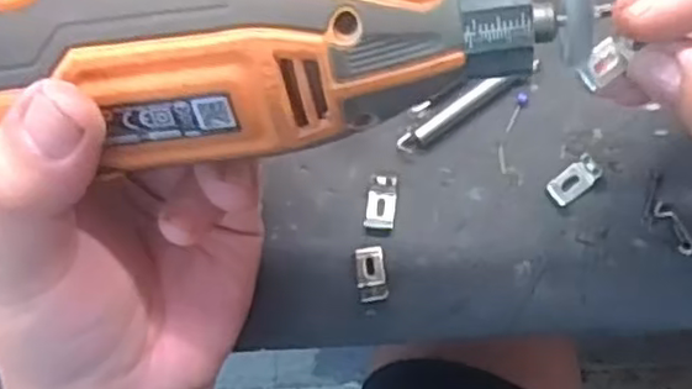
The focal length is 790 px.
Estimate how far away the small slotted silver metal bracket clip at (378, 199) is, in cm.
30.5
